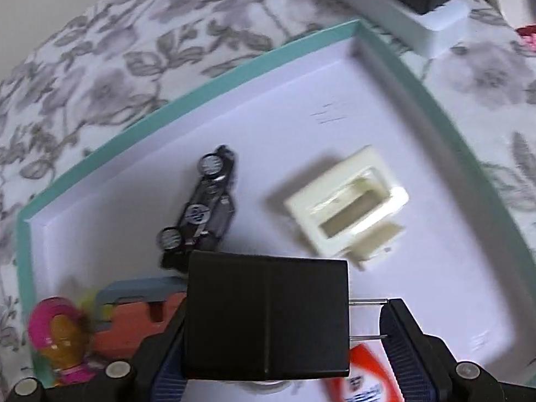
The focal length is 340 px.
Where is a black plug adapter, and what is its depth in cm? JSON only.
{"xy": [267, 316], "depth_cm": 9.7}
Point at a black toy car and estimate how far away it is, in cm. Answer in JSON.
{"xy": [201, 207], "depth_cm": 16.6}
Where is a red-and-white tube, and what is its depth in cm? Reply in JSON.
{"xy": [371, 393], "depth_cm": 13.3}
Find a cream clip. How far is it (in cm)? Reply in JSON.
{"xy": [346, 207], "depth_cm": 16.0}
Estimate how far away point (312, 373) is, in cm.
9.3
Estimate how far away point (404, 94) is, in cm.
18.5
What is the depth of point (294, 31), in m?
0.234
